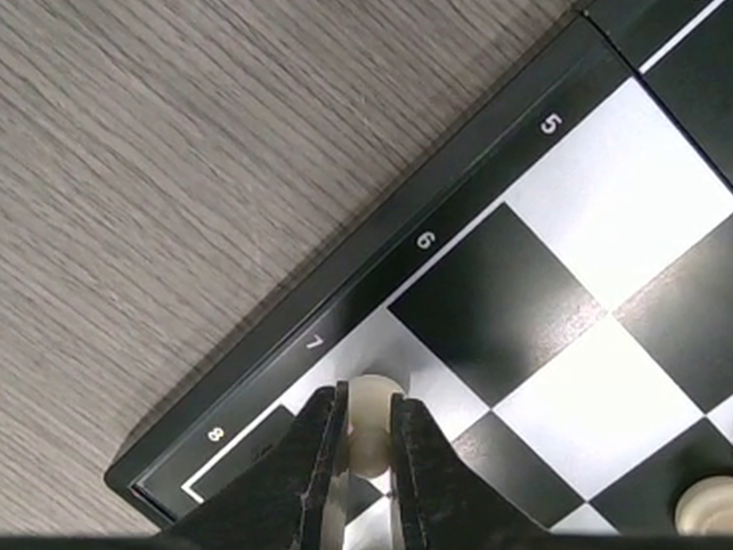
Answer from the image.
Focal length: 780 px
Ranking the point at (38, 26) and the point at (18, 367) by distance from the camera, which comes out farther?
(A) the point at (38, 26)
(B) the point at (18, 367)
(B)
What's the camera depth reading for the point at (116, 487)?
(A) 17.6 cm
(B) 10.6 cm
(C) 6.4 cm
(A)
Looking at this photo, what's the depth of the point at (483, 363)?
(A) 8.8 cm
(B) 15.8 cm
(B)
How much distance separates the camera from the point at (4, 20)?
(A) 7.4 cm
(B) 16.0 cm
(B)
